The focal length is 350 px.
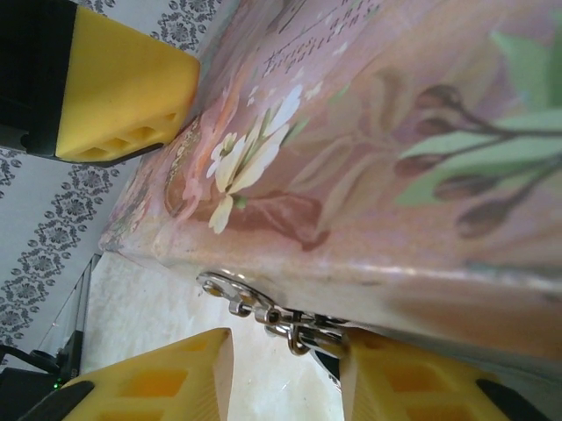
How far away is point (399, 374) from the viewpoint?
0.071 m

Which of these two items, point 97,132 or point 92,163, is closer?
point 97,132

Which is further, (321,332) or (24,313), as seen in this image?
(24,313)

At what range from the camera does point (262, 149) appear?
2.63 inches

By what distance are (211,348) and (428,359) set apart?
4.7cm

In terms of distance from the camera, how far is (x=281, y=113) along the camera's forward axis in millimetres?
67

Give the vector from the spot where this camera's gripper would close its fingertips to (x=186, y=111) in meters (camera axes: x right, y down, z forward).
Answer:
(-0.033, -0.070, 0.023)

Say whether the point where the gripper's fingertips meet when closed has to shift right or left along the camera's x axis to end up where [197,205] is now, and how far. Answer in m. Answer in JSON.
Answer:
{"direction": "left", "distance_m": 0.021}

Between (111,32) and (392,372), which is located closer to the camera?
(392,372)

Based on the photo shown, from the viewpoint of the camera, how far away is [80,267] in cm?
64.2

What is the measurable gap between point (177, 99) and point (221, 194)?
0.175 feet

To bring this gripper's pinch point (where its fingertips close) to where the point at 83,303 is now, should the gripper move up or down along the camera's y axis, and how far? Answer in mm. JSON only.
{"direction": "down", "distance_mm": 101}

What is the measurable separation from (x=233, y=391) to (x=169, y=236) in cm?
12.0

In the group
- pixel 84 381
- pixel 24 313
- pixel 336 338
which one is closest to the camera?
pixel 84 381

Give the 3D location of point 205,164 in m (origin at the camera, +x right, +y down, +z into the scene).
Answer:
(-0.020, -0.013, 0.092)

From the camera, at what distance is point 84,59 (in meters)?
0.123

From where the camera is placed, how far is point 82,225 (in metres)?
0.621

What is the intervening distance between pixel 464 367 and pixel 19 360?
0.473 m

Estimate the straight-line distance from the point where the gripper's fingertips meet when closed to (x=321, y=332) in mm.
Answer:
19

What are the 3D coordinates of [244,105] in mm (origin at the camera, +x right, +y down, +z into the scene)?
(-9, -28, 89)

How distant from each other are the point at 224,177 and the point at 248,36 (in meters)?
0.069

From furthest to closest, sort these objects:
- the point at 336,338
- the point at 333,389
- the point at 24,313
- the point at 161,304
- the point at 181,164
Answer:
1. the point at 24,313
2. the point at 161,304
3. the point at 333,389
4. the point at 181,164
5. the point at 336,338

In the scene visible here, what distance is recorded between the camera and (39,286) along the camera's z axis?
2.047 ft

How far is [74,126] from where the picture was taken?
0.124 metres

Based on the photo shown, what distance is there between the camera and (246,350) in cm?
18.0

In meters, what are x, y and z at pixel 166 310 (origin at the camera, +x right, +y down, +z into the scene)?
(-0.093, 0.079, 0.280)
